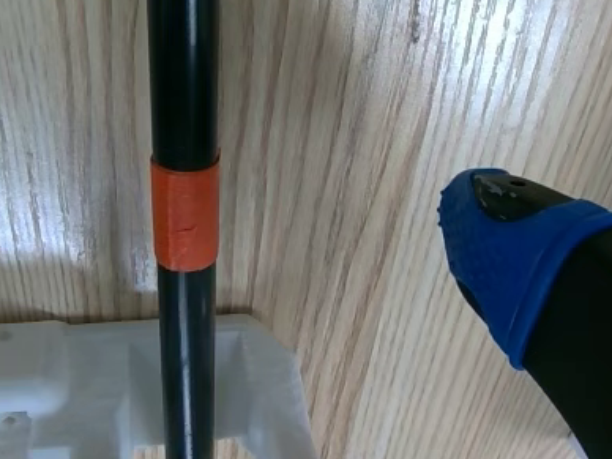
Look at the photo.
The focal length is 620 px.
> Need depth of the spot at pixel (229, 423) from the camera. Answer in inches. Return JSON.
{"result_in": 6.3}
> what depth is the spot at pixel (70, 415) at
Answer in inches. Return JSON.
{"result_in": 5.7}
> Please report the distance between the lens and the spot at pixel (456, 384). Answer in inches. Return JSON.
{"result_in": 8.4}
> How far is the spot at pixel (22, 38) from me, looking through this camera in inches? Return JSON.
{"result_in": 4.4}
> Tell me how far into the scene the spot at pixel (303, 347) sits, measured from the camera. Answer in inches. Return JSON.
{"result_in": 7.3}
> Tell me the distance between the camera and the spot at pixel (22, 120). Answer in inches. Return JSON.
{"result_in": 4.8}
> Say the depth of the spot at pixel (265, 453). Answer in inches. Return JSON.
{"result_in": 5.9}
